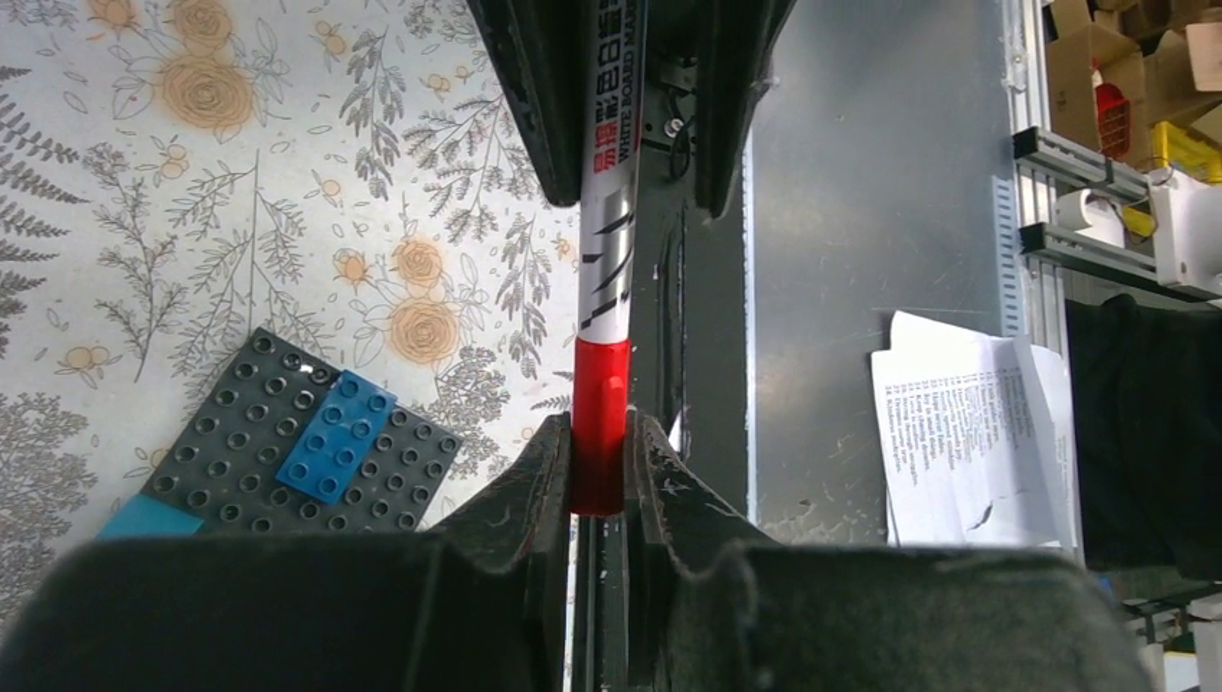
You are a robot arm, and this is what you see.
Question: If the arm slides the marker @ 604,229 to the right in the image, does that move it toward or away from the blue block @ 337,438?
Answer: away from

Question: Subtracting the camera distance of the blue block @ 337,438 from that of the marker @ 604,229, is the result positive or negative?
Answer: negative

Question: If a tool sweeps the blue block @ 337,438 rightward in the camera image, does the blue block @ 337,438 get closer to the marker @ 604,229?
Answer: yes

Question: With equal real widths, which would appear narrower in the image: the marker @ 604,229 or the blue block @ 337,438?
Answer: the blue block

